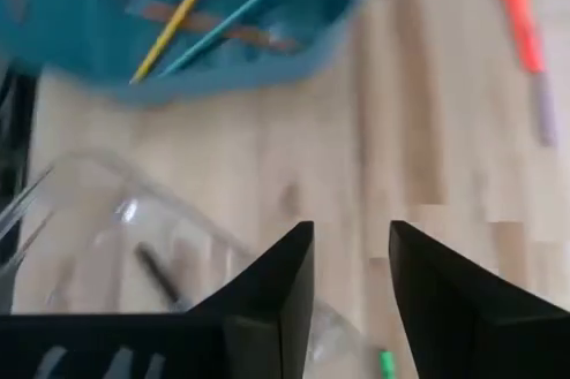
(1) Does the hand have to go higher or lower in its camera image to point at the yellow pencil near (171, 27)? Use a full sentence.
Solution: In image space, the end effector points at the yellow pencil near (171, 27) after moving up.
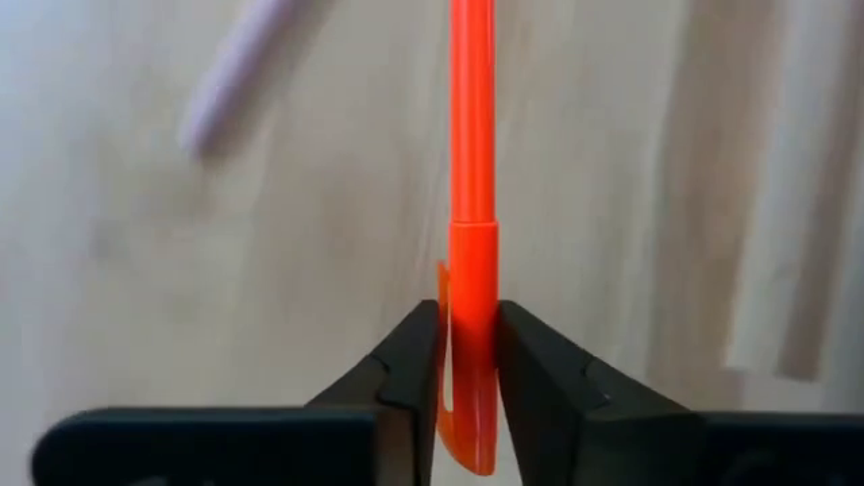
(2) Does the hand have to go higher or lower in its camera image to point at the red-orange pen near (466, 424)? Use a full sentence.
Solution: In image space, the end effector points at the red-orange pen near (466, 424) after moving down.
